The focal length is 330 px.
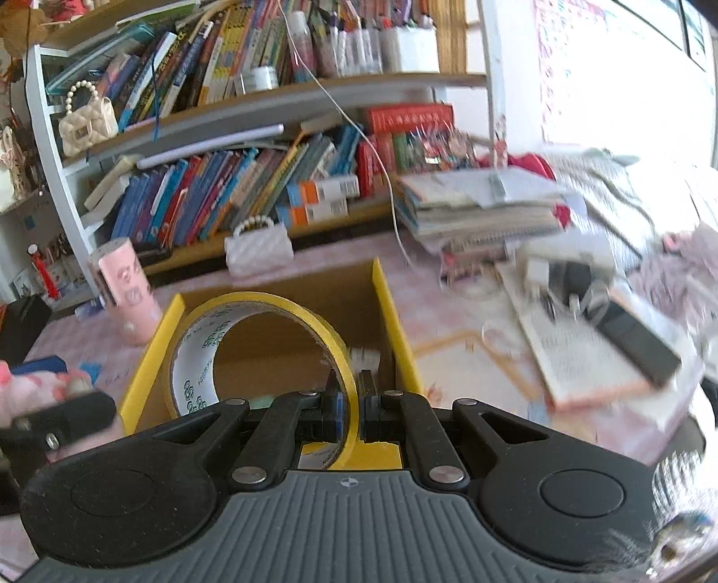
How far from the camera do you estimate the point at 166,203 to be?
2.078 ft

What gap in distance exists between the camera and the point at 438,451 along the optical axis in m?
0.06

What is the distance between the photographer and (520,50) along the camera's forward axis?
0.77 meters

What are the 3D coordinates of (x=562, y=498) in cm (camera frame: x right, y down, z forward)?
(3.9, 3.7, 4.3)

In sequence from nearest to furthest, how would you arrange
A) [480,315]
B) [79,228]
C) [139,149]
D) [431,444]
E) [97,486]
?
[97,486]
[431,444]
[480,315]
[79,228]
[139,149]

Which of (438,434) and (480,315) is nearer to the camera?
(438,434)

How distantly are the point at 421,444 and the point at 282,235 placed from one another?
58.7 centimetres

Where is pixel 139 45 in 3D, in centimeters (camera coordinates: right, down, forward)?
(-41.4, -50.5, 42.6)

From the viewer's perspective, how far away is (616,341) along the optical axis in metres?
0.33

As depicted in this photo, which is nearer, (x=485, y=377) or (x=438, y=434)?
(x=438, y=434)

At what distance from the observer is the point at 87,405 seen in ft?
0.33

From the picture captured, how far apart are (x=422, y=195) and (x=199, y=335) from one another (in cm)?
46.1

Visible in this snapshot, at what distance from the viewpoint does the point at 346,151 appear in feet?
2.24

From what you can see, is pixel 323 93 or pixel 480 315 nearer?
pixel 480 315

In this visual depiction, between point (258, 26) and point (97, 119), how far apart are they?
0.36 m

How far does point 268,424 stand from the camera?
0.07 m

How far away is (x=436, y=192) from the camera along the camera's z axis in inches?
20.26

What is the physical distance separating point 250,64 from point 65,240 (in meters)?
0.69

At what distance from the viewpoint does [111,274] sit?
40.8 centimetres

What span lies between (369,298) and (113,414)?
11.92 inches

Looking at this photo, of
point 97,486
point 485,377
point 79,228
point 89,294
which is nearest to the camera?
point 97,486

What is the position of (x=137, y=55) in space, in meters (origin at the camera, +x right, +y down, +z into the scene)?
(-0.426, -0.494, 0.445)

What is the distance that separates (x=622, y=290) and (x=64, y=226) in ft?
3.40
